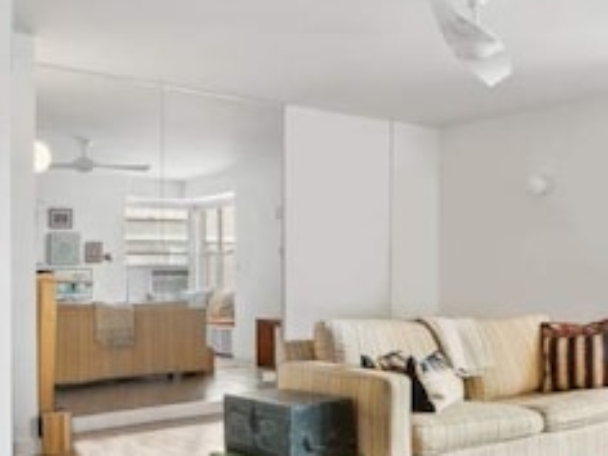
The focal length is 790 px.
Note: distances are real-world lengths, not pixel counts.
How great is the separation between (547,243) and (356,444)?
360 centimetres

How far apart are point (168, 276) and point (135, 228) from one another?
0.41 m

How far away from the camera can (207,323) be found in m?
6.06

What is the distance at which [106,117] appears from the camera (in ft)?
19.4

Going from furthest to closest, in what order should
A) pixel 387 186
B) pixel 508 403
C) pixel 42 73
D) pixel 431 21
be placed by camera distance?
pixel 387 186, pixel 42 73, pixel 431 21, pixel 508 403

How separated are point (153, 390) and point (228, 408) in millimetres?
2669

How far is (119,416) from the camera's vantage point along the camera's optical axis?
18.2 feet

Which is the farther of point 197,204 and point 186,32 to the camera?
point 197,204

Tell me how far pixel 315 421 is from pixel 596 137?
383cm

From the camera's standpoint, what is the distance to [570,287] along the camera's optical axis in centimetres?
593

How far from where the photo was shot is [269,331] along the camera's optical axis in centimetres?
640

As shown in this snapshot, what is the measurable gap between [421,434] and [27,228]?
293 centimetres

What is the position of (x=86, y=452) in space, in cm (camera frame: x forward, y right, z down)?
(478, -123, 132)

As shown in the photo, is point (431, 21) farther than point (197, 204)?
No

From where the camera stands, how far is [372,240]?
6976 millimetres

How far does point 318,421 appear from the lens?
3.00m

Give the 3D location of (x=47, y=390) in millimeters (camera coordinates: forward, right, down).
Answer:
(4944, -1475, 978)

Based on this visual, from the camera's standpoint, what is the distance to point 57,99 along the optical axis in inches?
223

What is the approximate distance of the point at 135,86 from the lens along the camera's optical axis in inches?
233

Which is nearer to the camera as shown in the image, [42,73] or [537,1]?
[537,1]

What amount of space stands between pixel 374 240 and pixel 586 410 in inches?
140

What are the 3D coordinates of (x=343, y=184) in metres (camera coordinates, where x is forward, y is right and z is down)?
(6.85, 0.37, -0.36)

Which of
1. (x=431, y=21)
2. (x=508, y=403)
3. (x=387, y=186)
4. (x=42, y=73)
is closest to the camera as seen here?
(x=508, y=403)
